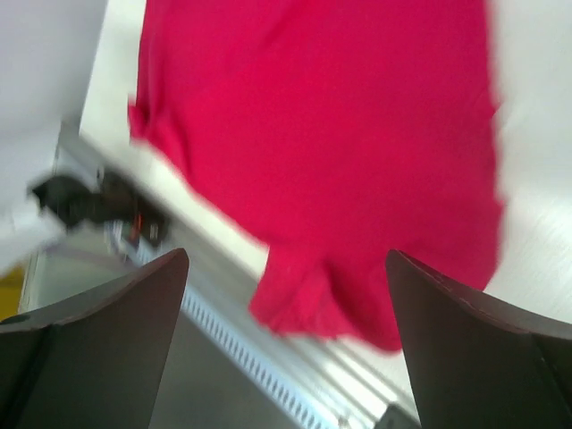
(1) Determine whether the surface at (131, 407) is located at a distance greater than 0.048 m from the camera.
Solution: yes
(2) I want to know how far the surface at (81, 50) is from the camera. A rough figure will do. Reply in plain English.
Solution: The depth is 0.71 m.
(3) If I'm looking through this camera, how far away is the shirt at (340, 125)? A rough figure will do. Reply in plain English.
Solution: Somewhere near 0.39 m.
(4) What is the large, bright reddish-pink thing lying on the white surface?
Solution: It is a piece of cloth, possibly a garment.
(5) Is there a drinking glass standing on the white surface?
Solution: No, there isn't.
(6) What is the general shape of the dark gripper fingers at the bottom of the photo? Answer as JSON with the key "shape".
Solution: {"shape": "tapered"}
